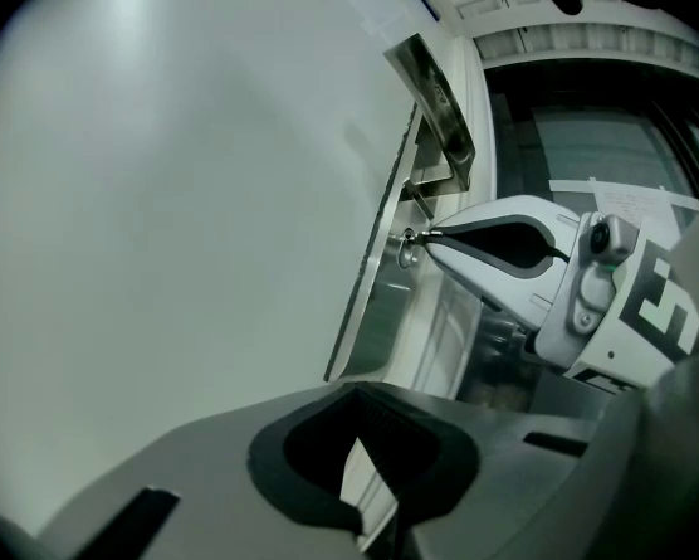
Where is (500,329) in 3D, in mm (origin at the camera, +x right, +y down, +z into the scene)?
(355, 112, 363)

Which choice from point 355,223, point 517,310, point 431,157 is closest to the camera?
point 517,310

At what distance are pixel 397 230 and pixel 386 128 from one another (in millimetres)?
103

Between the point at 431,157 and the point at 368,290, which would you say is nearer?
the point at 368,290

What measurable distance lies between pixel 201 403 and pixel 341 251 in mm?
131

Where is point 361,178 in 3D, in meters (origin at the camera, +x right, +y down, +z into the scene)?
(0.009, -0.080, 0.140)

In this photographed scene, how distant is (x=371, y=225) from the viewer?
153 mm

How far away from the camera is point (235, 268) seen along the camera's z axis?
9.1 cm

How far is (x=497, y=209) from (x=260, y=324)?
0.177 m

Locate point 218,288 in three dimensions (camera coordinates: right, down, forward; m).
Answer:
(-0.067, 0.004, 0.086)

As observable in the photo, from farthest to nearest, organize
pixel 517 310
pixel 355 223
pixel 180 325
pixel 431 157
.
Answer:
pixel 431 157
pixel 355 223
pixel 517 310
pixel 180 325

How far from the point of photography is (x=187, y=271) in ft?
0.246

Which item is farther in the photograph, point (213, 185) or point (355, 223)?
point (355, 223)

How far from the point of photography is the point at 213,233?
0.081m

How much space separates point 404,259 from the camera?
0.166 meters

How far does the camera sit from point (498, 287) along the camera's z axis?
0.106 meters

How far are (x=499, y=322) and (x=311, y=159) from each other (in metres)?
0.486

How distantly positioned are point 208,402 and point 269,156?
0.471ft

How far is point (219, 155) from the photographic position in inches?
3.01

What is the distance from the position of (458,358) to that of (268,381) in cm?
22.1

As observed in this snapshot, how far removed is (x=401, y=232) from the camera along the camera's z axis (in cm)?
16.0

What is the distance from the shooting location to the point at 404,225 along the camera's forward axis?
16.2 cm

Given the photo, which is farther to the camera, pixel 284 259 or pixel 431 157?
pixel 431 157
